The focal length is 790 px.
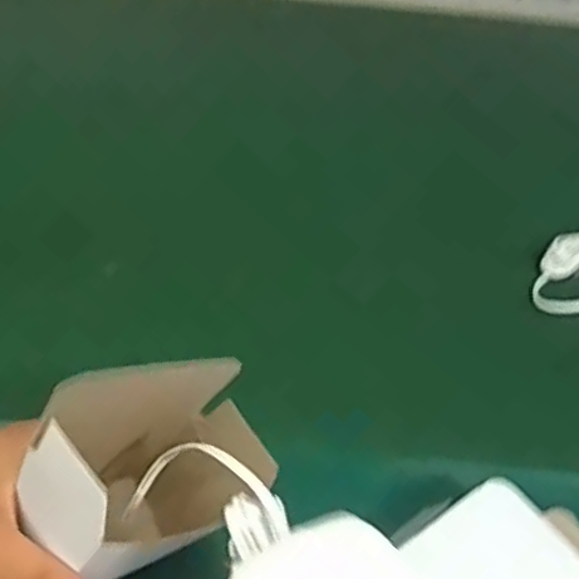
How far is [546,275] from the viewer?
0.519m

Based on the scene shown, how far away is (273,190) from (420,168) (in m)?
0.111

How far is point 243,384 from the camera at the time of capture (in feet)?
1.561

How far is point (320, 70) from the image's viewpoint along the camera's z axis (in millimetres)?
610

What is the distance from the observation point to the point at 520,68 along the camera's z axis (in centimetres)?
60.6

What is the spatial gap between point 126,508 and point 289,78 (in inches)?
15.93

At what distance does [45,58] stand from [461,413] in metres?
0.472

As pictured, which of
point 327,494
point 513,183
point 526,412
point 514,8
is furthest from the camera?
point 514,8

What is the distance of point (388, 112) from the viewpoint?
24.18 inches

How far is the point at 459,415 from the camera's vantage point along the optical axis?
556mm

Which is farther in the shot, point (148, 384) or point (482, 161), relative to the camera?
point (482, 161)

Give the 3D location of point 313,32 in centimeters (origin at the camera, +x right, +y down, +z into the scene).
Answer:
(1.6, -19.2, 60.6)

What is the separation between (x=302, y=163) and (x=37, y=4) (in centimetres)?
28.6

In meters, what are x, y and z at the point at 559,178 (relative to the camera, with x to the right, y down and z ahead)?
(0.189, -0.077, 0.584)

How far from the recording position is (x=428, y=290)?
59.3cm

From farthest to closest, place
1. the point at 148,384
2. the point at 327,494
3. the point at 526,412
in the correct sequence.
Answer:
the point at 526,412 > the point at 327,494 > the point at 148,384

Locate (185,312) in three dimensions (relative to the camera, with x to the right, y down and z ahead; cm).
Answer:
(-6.5, 1.4, 48.2)

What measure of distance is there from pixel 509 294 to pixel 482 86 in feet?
0.520

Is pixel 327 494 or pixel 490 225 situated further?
pixel 490 225

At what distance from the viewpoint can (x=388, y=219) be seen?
608 millimetres

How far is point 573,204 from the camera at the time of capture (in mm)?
573

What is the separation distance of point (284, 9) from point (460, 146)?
16.6 centimetres

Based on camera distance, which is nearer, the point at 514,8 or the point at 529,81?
the point at 529,81
